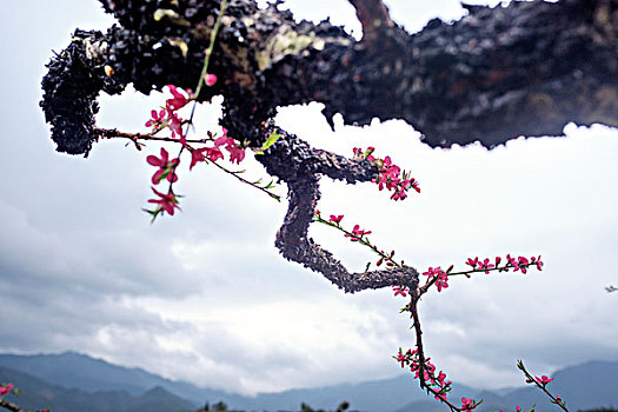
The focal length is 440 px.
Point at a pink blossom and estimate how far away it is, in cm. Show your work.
Position in the image: (163, 167)
Edge pixels: (161, 147), (170, 181)
Size in the image = sqrt((170 - 161)**2 + (181 - 147)**2) = 35 px
Real size ~ 3.4 cm
Distance = focal length * real size / size in the image = 440 * 3.4 / 35 = 42.7 cm
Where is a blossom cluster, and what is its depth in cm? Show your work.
Position in the image: (180, 137)
Edge pixels: (166, 212), (208, 74)
Size in the image = sqrt((208 - 166)**2 + (212 - 74)**2) = 144 px
Real size ~ 15.2 cm
Distance = focal length * real size / size in the image = 440 * 15.2 / 144 = 46.4 cm
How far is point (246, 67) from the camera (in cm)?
47.6
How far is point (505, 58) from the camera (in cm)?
38.5
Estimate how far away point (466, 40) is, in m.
0.403
